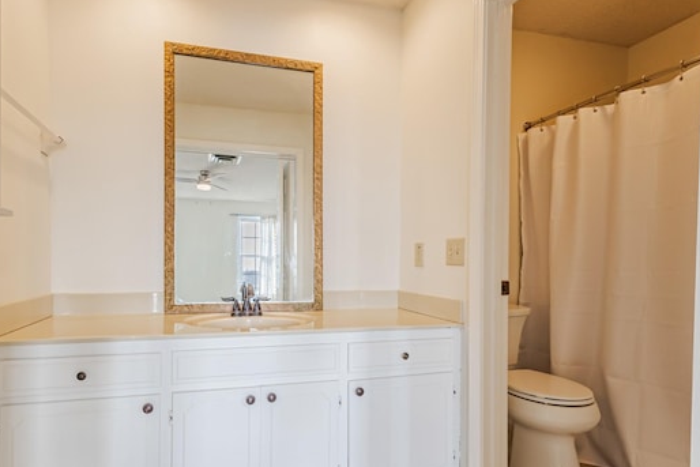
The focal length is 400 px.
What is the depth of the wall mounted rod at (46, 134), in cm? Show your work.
Opposite edges: (0, 93), (65, 146)
True size ≈ 35.1 cm
Size in the image = √((65 - 0)² + (146 - 93)²) = 84 px
Depth = focal length · true size / size in the image = 400 · 35.1 / 84 = 167.1 cm
